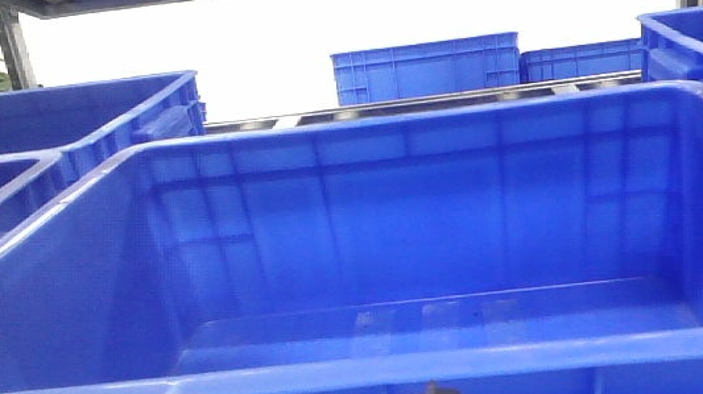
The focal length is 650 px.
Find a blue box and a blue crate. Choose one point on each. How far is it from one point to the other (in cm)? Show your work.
Blue box: pixel (582, 61), depth ≈ 186.2 cm
Blue crate: pixel (486, 61), depth ≈ 151.4 cm
Offset in the image plane ≈ 33.0 cm
Depth offset = 186.2 − 151.4 = 34.8 cm
Straight-line distance = √(offset in the image plane² + depth offset²) = √(33.0² + 34.8²) = 48.0 cm
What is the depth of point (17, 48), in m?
2.015
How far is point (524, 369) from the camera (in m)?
0.204
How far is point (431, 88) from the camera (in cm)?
152.4
